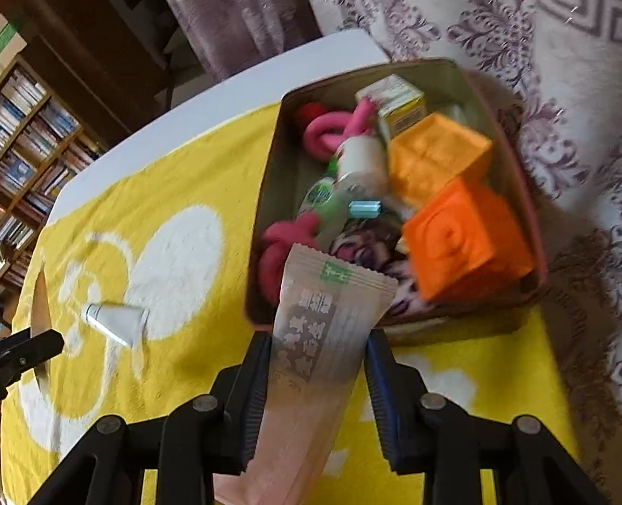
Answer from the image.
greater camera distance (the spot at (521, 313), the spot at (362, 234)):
The spot at (362, 234)
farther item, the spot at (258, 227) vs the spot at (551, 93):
The spot at (258, 227)
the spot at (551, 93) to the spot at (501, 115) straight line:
220 millimetres
